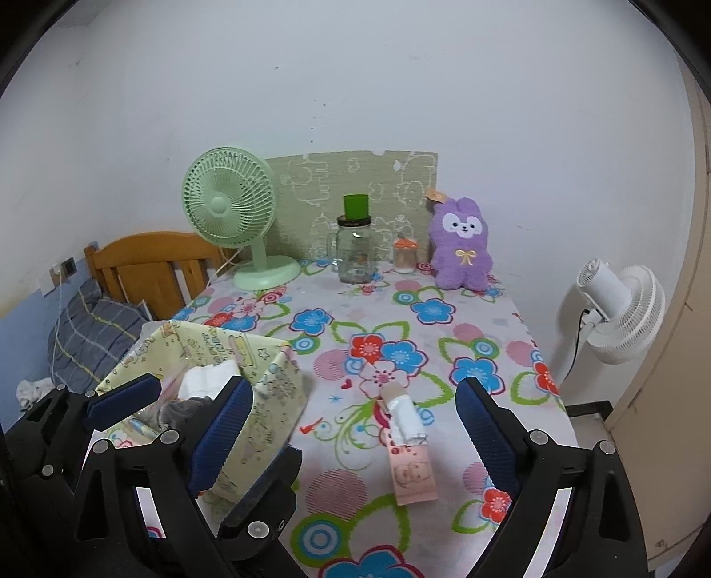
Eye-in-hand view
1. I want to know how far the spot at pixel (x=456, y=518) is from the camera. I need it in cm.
18.2 centimetres
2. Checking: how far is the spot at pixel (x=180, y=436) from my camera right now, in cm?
6.8 centimetres
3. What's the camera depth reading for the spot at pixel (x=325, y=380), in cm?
35.6 centimetres
